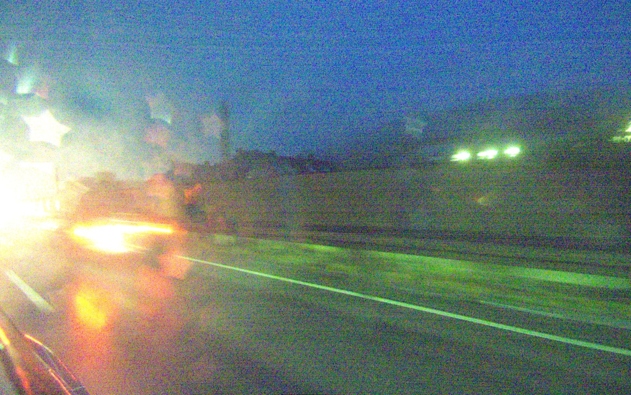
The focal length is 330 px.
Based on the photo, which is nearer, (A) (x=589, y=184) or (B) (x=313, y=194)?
(A) (x=589, y=184)

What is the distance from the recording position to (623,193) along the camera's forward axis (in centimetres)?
471

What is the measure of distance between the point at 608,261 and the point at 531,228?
1.41 metres

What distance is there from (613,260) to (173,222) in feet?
24.0

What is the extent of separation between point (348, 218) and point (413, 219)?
5.34 feet

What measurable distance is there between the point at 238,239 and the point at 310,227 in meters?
3.06

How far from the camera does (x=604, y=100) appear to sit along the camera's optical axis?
4.74 m

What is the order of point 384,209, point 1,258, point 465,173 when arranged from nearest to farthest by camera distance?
point 465,173 → point 384,209 → point 1,258

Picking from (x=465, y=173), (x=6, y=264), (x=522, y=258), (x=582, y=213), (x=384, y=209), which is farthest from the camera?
(x=6, y=264)

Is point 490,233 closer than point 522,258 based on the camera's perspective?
No

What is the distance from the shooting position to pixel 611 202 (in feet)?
15.8

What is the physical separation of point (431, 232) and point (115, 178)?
729 inches

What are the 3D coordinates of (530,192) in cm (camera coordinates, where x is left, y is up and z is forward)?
(-368, 7, 547)

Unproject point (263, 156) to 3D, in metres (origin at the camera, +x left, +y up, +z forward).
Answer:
(9.52, 7.74, 65.89)

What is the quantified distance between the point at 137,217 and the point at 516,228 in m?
7.00

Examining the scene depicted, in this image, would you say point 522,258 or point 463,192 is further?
point 463,192

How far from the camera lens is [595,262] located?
4192mm

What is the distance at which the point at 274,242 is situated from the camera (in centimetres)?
944

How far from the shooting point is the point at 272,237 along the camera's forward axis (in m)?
9.10

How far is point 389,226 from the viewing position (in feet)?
23.5

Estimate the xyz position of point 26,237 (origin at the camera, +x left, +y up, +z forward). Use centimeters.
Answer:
(1336, -186, 1544)

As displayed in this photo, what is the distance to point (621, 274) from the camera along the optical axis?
13.1ft

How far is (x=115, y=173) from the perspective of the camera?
1885cm
